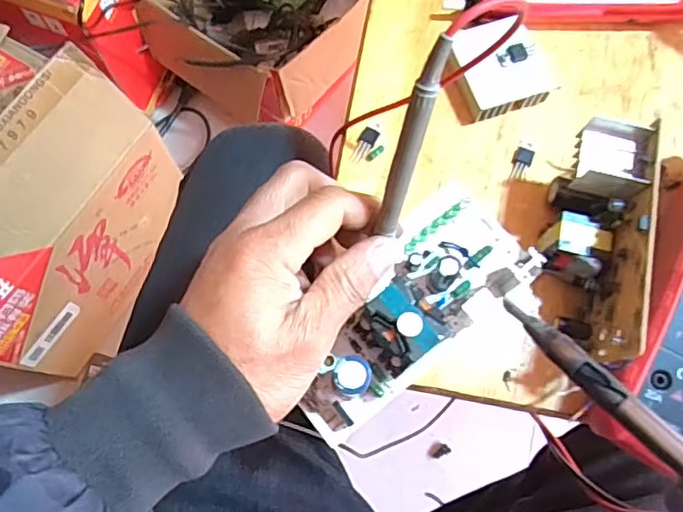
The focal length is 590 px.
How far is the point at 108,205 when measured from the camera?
2.173 feet

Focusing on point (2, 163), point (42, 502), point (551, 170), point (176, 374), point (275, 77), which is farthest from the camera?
point (275, 77)

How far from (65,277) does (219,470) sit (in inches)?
15.97

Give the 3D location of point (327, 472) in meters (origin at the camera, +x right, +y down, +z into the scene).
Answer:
(-0.009, 0.147, 0.397)

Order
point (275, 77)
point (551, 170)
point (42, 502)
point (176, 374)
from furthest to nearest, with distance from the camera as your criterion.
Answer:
point (275, 77), point (551, 170), point (176, 374), point (42, 502)

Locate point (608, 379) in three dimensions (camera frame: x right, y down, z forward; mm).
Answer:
(94, 43, 207)

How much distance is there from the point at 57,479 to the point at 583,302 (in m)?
0.259

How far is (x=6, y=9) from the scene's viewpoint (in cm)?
74.4

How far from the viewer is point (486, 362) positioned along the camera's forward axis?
31.3cm

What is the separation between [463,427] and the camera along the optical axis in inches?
32.18

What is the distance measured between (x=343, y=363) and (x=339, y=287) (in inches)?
1.53

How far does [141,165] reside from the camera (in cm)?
67.8

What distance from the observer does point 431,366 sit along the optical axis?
12.17 inches

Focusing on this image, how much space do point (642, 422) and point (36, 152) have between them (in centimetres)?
56.7

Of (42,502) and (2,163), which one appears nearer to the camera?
(42,502)

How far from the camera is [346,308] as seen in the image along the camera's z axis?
0.871 feet

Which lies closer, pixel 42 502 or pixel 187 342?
pixel 42 502

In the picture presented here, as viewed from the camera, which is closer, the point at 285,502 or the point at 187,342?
the point at 187,342

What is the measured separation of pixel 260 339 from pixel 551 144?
21.4 cm

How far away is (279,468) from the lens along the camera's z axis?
0.386 m

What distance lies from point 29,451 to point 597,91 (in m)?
0.353

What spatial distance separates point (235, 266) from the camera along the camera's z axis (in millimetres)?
251

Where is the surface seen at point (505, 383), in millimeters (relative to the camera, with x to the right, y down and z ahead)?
(86, 67, 311)
